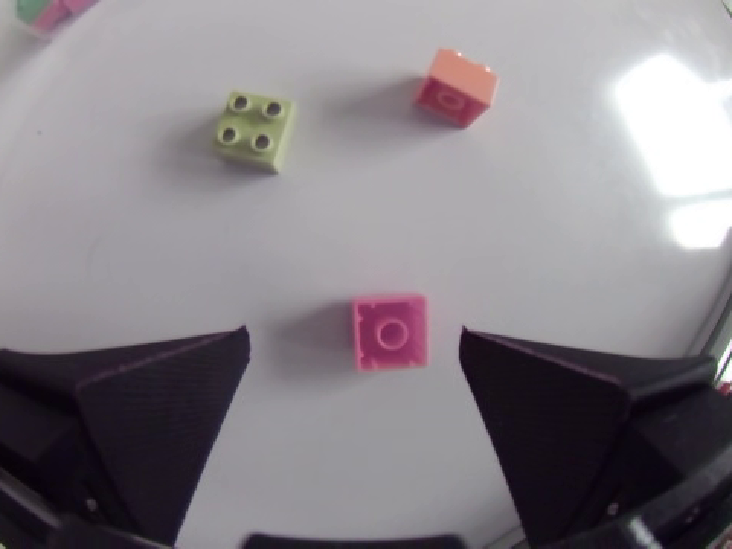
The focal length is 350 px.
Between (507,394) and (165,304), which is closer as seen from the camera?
(507,394)

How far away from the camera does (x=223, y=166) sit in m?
0.15

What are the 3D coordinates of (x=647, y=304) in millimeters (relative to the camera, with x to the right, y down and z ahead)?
(202, 26, 188)

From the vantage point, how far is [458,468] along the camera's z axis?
179 millimetres

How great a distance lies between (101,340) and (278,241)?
12.2 centimetres

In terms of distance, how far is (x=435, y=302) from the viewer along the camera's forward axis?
0.17 meters

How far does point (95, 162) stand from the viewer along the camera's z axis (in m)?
0.15

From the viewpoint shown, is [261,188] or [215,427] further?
[261,188]

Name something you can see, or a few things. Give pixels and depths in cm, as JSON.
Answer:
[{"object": "counter", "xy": [109, 229], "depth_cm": 15.0}]

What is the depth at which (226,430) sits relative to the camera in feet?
0.54

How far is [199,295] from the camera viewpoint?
158 mm

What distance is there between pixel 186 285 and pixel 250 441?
3.54 inches

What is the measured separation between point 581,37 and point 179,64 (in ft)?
0.90

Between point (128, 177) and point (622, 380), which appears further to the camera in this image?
point (128, 177)

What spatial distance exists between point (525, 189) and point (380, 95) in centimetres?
9.3

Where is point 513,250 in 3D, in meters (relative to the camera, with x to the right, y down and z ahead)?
(0.079, -0.012, 0.173)

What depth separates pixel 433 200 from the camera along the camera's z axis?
16.7 cm

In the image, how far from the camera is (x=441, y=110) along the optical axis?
159 millimetres
